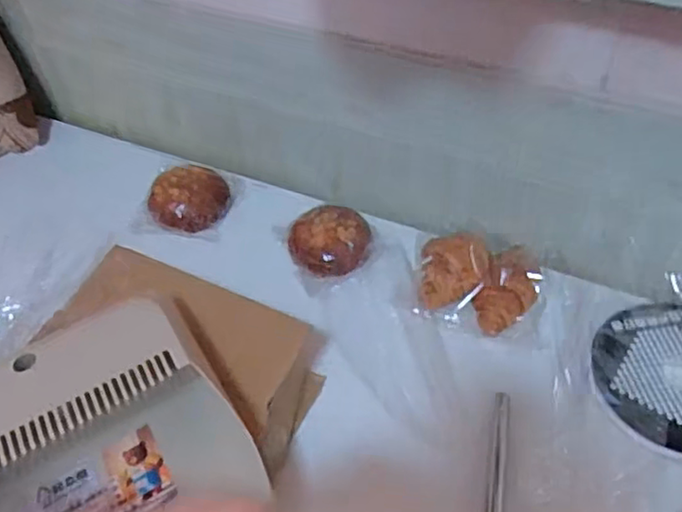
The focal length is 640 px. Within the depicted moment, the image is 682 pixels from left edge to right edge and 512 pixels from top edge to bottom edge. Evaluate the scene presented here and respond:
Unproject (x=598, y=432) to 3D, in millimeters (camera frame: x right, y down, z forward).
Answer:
(251, 172, 628)

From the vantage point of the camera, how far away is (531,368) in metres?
0.681

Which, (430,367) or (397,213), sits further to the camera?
(397,213)

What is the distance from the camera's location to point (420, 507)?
603mm

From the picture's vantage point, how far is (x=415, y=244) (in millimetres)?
775

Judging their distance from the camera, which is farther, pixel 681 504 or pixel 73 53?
pixel 73 53

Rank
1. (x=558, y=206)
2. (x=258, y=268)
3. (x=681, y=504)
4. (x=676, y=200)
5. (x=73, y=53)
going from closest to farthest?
1. (x=681, y=504)
2. (x=676, y=200)
3. (x=558, y=206)
4. (x=258, y=268)
5. (x=73, y=53)

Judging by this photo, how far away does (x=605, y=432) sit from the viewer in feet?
2.062

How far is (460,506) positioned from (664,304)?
1.077 ft

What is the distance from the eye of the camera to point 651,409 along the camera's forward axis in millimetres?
648

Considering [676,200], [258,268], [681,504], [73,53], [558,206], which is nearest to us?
[681,504]

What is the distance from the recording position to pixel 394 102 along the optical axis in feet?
2.461

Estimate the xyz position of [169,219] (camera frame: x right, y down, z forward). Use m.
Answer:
(-0.223, -0.047, 0.835)

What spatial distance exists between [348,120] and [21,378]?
0.461 m

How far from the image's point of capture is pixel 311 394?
0.699 meters

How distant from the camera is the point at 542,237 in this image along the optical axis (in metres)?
0.761

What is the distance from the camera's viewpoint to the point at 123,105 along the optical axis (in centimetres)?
98.8

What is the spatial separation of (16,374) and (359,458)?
0.326m

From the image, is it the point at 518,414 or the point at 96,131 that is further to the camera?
the point at 96,131

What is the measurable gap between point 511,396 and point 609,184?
245 mm

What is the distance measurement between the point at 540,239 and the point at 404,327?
195mm

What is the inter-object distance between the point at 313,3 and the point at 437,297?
35.2 centimetres

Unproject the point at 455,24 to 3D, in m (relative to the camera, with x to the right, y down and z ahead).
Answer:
(0.118, -0.236, 0.658)
